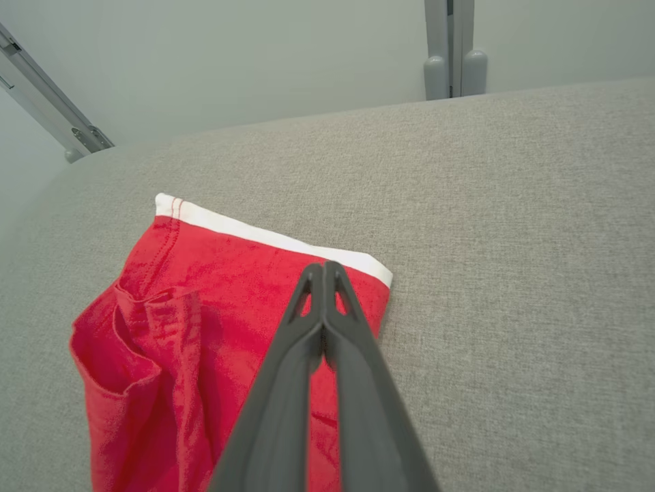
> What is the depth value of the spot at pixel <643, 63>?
53.6 centimeters
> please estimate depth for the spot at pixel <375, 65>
65.5 centimeters
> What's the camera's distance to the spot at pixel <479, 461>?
15.6 centimeters
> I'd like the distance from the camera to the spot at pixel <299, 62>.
68.1 centimeters
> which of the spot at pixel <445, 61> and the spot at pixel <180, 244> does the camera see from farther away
The spot at pixel <445, 61>
